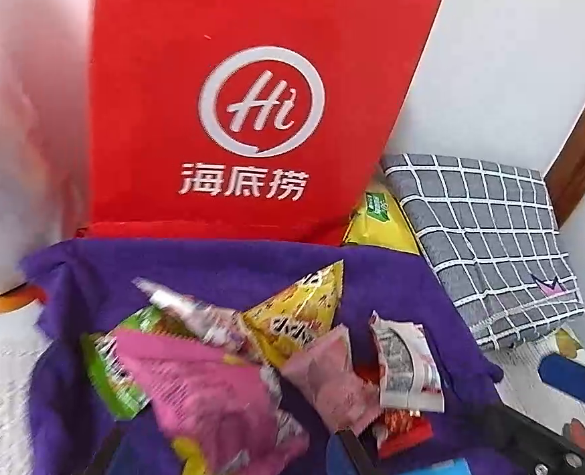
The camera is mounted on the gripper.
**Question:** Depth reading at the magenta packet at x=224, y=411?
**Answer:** 7.2 in

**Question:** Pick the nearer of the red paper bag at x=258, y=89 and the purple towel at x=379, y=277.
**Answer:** The red paper bag

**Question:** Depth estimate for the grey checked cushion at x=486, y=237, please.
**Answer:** 18.4 in

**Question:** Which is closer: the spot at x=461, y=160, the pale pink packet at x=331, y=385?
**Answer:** The pale pink packet at x=331, y=385

